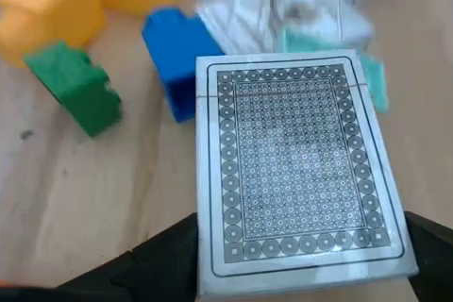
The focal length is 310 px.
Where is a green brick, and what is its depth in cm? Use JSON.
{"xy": [75, 80], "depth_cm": 13.4}
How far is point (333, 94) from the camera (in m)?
0.117
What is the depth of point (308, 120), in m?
0.112
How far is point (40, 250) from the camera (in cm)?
12.9
